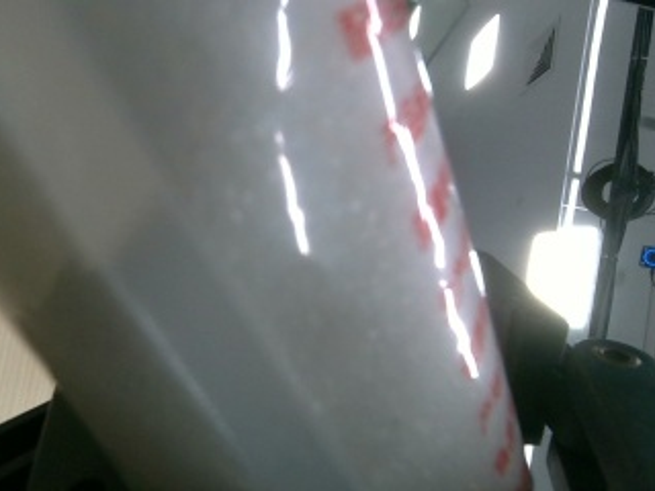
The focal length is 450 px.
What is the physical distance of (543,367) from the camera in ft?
0.258

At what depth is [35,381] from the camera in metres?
0.303

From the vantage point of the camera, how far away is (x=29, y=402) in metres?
0.298

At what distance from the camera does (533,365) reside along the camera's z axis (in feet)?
0.257
